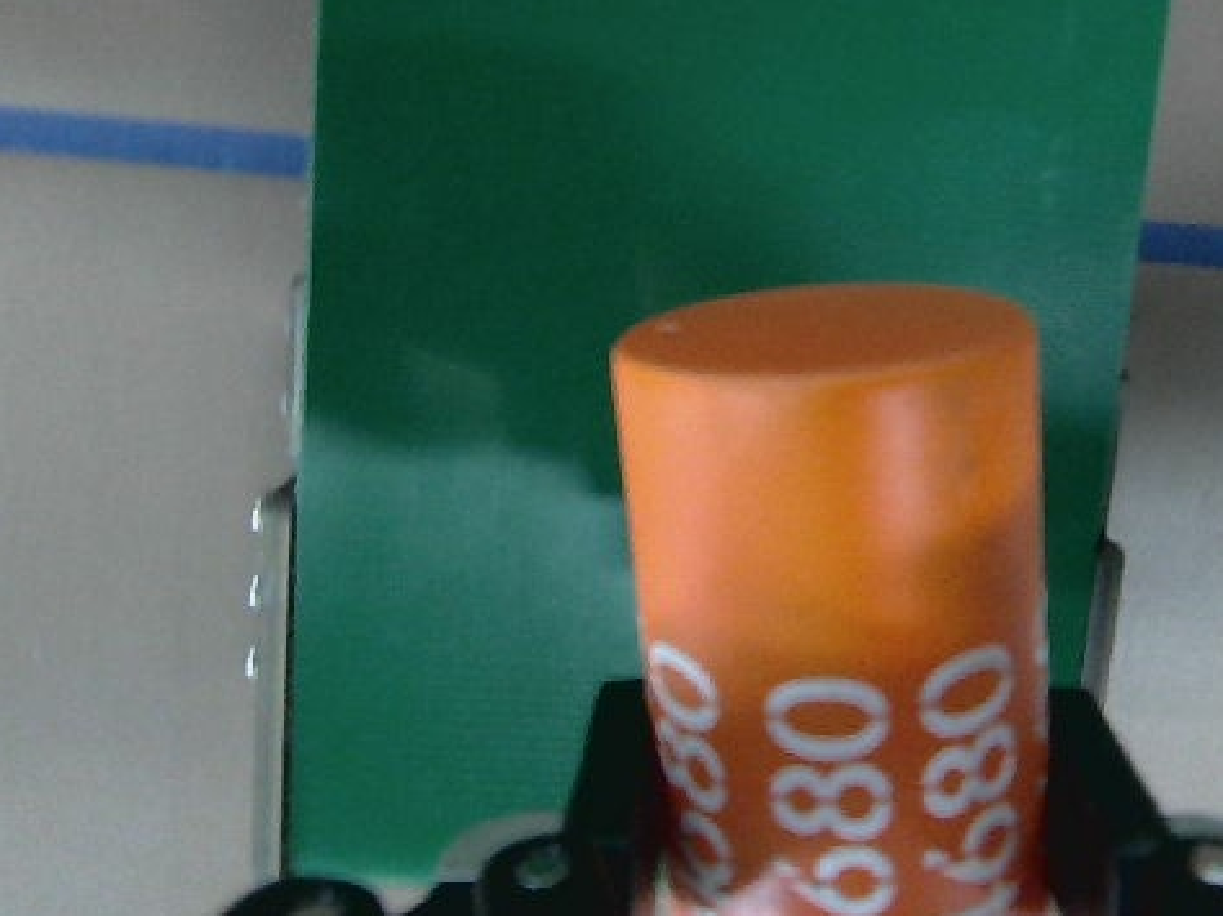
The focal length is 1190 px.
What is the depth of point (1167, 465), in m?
0.30
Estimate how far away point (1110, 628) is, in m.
0.23
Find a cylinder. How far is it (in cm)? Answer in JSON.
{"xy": [829, 442], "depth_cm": 10.6}
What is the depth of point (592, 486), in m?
0.22
